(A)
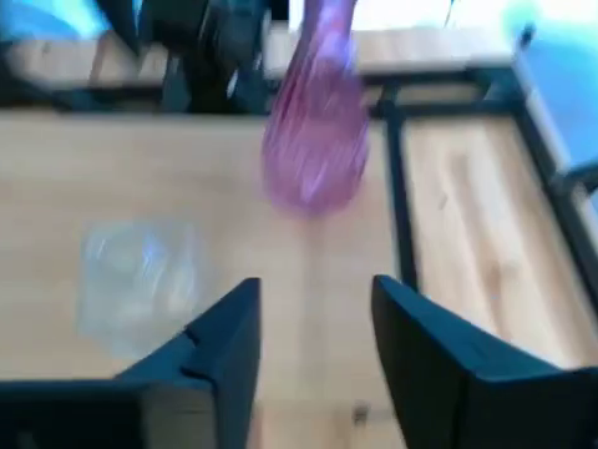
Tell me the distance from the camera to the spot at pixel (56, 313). 236 millimetres.
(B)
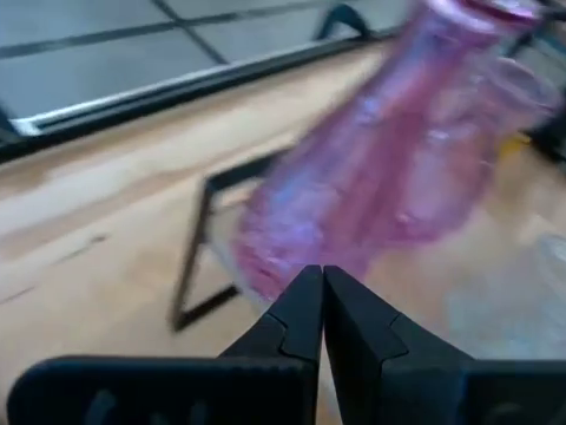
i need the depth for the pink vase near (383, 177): 166 millimetres.
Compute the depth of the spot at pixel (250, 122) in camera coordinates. 489 millimetres.
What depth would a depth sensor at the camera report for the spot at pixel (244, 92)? 520 millimetres.
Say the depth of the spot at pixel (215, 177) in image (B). 180 millimetres.
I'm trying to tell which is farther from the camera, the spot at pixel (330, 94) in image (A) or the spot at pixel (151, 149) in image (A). The spot at pixel (151, 149) in image (A).
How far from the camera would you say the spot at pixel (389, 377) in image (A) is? 93 millimetres.
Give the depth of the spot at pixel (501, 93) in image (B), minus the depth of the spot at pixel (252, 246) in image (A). -100 millimetres.
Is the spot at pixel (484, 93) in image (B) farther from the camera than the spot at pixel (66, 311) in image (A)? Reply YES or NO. NO.
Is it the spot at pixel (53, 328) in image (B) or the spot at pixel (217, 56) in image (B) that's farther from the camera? The spot at pixel (217, 56) in image (B).
